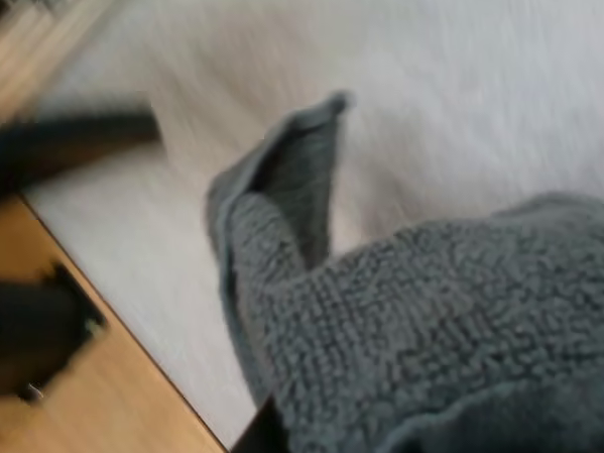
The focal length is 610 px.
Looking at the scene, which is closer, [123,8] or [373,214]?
[373,214]

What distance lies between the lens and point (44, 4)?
51.2 cm

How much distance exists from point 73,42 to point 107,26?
0.03m

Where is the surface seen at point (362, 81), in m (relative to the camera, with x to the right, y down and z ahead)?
(0.042, -0.100, 0.425)

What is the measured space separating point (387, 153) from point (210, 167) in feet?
0.43

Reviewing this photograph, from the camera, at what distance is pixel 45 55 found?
0.51 meters

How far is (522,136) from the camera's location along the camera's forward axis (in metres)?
0.39

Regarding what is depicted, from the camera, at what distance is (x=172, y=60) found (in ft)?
1.56

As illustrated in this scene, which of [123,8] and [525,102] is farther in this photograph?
[123,8]

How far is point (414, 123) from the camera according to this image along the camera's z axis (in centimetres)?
40.8

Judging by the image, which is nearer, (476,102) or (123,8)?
(476,102)

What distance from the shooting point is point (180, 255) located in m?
0.45

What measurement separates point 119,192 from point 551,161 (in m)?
0.31

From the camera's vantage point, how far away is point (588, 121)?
0.38 meters

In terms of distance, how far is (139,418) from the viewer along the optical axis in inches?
17.02

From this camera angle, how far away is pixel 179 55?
47.5 centimetres

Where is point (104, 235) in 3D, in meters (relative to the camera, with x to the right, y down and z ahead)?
(-0.150, 0.007, 0.470)

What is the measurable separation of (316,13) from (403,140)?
0.12m

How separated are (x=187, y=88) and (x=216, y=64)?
0.03 metres

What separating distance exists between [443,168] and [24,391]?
1.115 ft

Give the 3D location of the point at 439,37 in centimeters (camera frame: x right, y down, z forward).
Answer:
(9.2, -12.6, 41.3)
